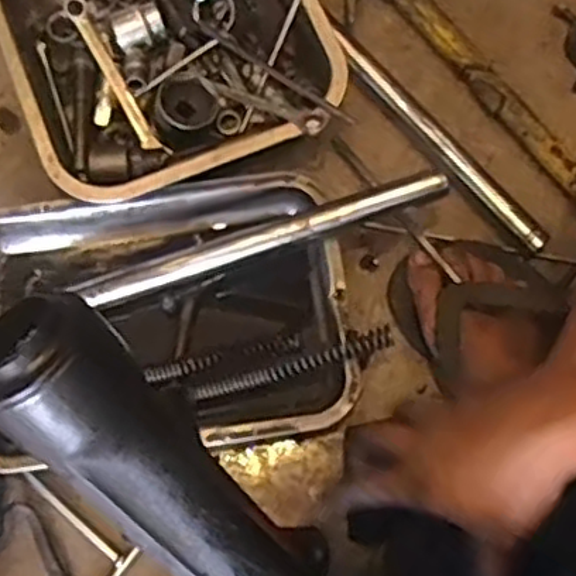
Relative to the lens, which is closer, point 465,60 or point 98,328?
point 98,328

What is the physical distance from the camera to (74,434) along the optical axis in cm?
23.9

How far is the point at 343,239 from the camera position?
2.434 ft

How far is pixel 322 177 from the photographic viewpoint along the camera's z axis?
760mm

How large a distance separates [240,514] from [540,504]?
18.5cm

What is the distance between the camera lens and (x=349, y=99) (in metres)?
0.761

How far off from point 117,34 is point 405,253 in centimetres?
33.5

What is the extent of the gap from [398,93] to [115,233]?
28.5cm

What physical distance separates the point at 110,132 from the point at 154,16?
0.113 m

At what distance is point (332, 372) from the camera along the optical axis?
2.270 feet

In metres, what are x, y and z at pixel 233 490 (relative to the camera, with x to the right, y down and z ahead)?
(-0.019, 0.071, 0.294)

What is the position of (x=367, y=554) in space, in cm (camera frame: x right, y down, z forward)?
(6.3, 21.1, 66.6)

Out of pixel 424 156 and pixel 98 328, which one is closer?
pixel 98 328

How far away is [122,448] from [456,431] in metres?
0.237

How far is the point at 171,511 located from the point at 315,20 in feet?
1.823

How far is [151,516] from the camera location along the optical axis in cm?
26.4

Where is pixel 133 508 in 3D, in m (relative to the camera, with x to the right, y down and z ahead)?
(-0.049, 0.069, 0.260)

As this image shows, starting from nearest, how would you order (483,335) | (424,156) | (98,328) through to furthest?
(98,328), (483,335), (424,156)

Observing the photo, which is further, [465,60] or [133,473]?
[465,60]

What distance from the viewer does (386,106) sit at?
0.759 metres

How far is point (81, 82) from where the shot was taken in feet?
2.465

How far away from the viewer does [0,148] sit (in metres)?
0.759

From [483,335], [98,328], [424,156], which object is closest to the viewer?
[98,328]
